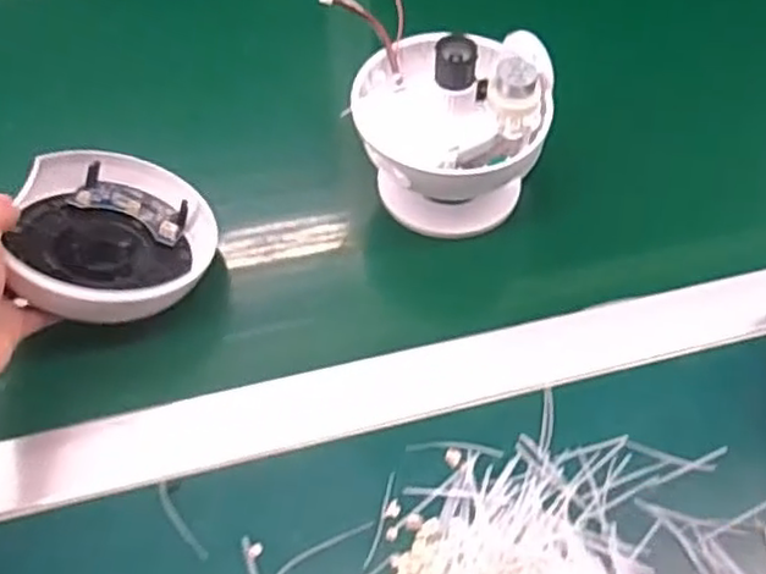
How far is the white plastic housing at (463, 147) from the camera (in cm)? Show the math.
Edges: (451, 32), (451, 239)
Actual span ≈ 12.6 cm
Span in pixels = 239 − 32 = 207 px
Focal length ≈ 800 px
Depth = focal length × actual span ÷ span in pixels = 800 × 12.6 ÷ 207 = 48.7 cm
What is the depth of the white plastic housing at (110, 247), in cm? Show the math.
Edges: (2, 239), (219, 239)
Actual span ≈ 12.3 cm
Span in pixels = 219 − 2 = 217 px
Depth = focal length × actual span ÷ span in pixels = 800 × 12.3 ÷ 217 = 45.3 cm
